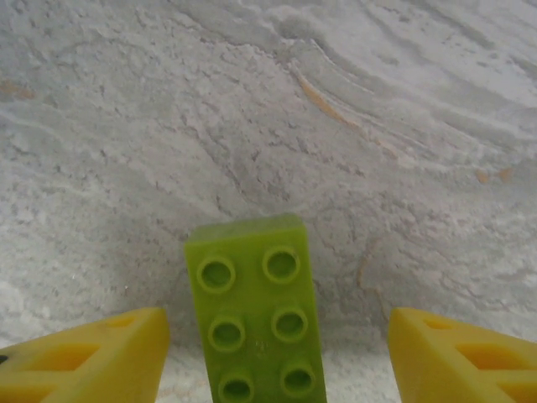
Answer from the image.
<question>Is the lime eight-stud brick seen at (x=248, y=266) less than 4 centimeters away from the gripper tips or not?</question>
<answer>Yes.</answer>
